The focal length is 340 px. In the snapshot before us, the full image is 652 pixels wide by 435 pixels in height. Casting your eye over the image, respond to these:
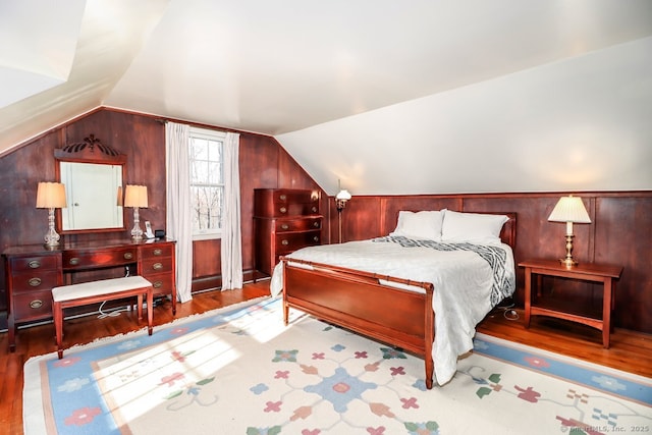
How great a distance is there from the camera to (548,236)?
12.0 ft

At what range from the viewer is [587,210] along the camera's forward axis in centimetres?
342

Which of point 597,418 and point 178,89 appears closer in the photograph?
point 597,418

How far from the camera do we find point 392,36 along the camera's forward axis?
2.09 metres

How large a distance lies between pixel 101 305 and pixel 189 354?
167cm

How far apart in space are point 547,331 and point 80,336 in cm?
428

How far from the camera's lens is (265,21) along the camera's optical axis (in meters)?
1.92

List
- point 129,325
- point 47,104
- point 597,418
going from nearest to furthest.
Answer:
point 597,418 → point 47,104 → point 129,325

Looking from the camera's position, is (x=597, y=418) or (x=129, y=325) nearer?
(x=597, y=418)

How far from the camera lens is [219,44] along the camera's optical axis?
219 cm

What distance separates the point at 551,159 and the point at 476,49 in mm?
1701

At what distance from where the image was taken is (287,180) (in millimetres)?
5488

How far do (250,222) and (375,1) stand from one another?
3.79 meters

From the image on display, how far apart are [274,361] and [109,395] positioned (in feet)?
3.52

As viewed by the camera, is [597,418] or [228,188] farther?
[228,188]

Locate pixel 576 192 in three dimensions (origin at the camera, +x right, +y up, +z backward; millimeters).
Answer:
(2567, 261, -3457)

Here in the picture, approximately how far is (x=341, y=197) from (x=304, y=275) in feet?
7.86

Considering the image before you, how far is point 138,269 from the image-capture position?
3475 mm

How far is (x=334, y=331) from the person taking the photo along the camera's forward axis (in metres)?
3.15

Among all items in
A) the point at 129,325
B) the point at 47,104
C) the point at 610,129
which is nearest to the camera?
the point at 47,104

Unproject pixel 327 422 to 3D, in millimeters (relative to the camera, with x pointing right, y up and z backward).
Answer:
(9, -1140, -1876)

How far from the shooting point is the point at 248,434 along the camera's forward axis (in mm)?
1780

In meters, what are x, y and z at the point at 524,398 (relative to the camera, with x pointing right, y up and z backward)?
(1.23, -1.12, -2.09)
